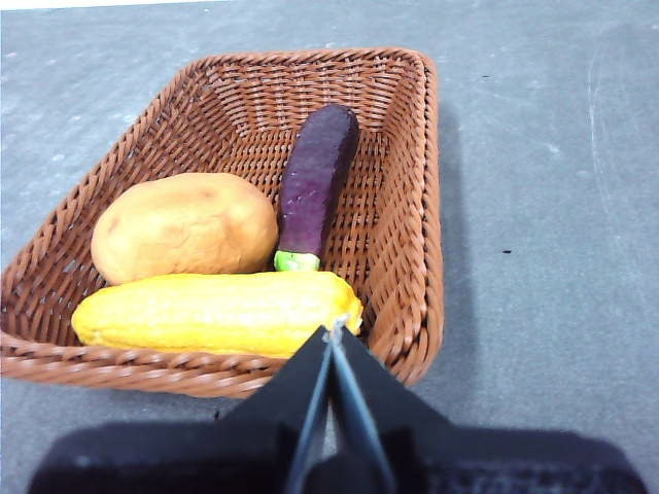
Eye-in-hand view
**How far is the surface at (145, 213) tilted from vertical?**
72°

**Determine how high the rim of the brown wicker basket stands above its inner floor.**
6 centimeters

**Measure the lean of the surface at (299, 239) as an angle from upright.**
74°

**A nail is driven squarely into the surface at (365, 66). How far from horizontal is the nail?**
15°

